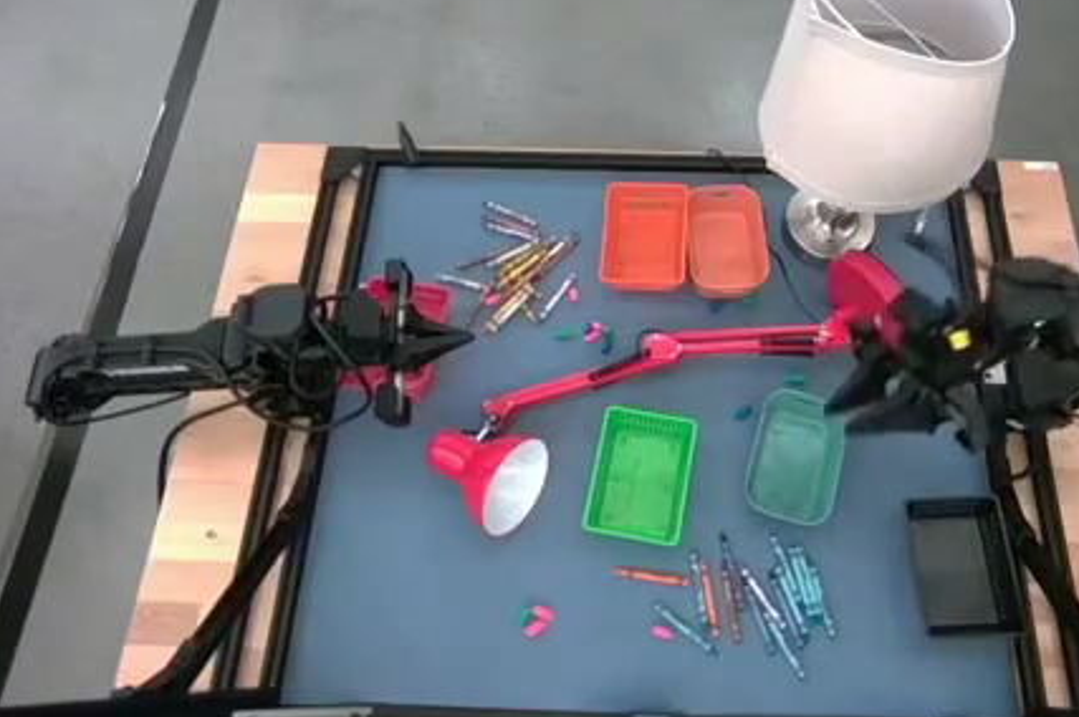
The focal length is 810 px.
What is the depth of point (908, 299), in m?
0.711
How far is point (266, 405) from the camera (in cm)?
94.5
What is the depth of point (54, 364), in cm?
85.9
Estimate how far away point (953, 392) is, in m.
0.673
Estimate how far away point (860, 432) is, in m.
0.717
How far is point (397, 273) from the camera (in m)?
0.890
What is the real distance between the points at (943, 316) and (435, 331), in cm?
52.5
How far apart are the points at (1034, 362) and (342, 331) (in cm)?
77.4
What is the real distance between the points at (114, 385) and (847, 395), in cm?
80.9
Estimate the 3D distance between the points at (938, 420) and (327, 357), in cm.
62.2
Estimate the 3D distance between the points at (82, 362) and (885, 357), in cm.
83.6
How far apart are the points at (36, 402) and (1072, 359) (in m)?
1.067
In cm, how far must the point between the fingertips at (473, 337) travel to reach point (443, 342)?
3.4
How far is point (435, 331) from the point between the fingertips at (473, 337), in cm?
4.2
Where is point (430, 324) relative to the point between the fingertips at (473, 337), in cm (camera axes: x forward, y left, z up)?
-1.0, 4.5, 1.4
